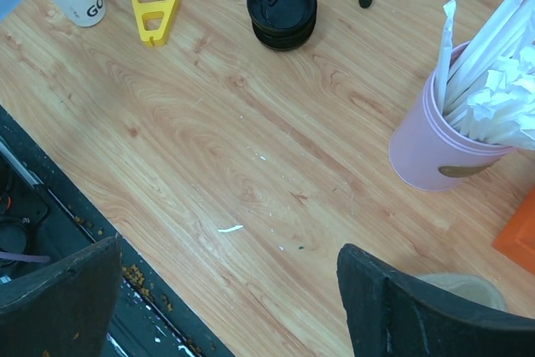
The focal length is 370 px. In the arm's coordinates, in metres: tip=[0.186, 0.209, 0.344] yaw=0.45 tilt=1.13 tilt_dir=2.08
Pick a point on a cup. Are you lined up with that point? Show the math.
Cup: pixel (436, 157)
Spot straight below the gripper: (273, 282)
Offset right in the picture ~ 0.175 m
Offset up in the picture ~ 0.120 m
Picture right, in the arm's axes = (cos(yaw), sin(yaw)) = (cos(0.45), sin(0.45)) = (0.900, 0.435)
Picture up, in the arm's axes = (-sin(yaw), cos(yaw)) = (-0.435, 0.900)
Move = offset right * picture right + offset up * picture up = 0.175 * (0.900, 0.435) + 0.120 * (-0.435, 0.900) = (0.105, 0.184) m
New position = tip + move = (0.186, 0.209) + (0.105, 0.184) = (0.291, 0.393) m
Length of the move = sqrt(0.105**2 + 0.184**2) = 0.212 m
Lined up (within 0.02 m)? 0.212 >= 0.02, so no
